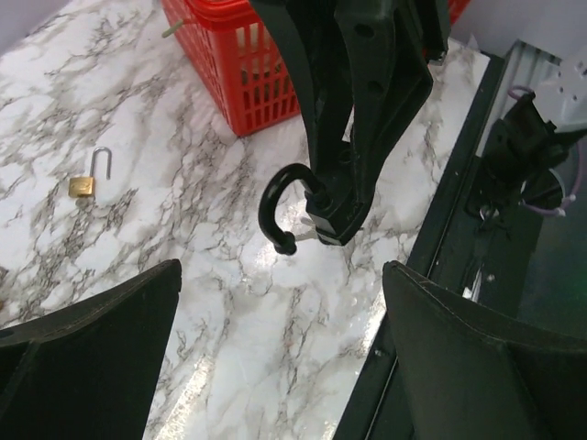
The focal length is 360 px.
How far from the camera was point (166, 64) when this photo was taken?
0.592m

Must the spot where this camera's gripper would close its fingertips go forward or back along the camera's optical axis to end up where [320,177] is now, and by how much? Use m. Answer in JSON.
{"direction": "forward", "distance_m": 0.073}

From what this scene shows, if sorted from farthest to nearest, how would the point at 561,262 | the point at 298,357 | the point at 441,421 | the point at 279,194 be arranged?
1. the point at 561,262
2. the point at 298,357
3. the point at 279,194
4. the point at 441,421

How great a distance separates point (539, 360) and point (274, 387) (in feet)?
1.328

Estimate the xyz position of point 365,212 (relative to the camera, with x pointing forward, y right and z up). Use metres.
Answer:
(0.243, 0.047, 0.008)

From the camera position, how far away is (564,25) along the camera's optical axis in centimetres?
62.8

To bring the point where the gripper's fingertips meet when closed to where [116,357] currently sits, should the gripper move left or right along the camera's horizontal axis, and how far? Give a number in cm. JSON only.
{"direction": "left", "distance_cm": 4.3}

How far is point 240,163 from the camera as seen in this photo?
530 mm

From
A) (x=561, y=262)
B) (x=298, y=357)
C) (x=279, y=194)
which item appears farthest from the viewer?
(x=561, y=262)

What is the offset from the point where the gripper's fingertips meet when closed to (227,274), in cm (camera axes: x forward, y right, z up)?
(31.5, -8.3, -4.6)

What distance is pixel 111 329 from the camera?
3.72 inches

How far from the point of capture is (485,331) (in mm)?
77

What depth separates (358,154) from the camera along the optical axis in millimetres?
197

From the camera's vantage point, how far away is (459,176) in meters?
0.561

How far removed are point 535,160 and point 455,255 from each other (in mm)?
159

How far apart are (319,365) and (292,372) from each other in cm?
3.4

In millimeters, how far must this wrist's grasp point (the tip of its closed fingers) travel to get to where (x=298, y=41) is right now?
103

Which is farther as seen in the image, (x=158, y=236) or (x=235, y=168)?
(x=235, y=168)

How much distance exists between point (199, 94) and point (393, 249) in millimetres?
386

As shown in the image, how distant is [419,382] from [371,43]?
12.3 cm

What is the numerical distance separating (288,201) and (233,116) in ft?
0.455

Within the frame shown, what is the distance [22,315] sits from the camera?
420mm

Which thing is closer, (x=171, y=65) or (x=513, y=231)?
(x=513, y=231)

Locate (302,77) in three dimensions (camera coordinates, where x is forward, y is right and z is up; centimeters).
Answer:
(18.1, 0.3, 7.4)

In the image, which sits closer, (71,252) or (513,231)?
(71,252)

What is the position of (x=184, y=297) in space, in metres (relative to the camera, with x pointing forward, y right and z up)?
(0.447, -0.139, -0.091)

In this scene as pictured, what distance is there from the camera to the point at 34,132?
0.519 metres
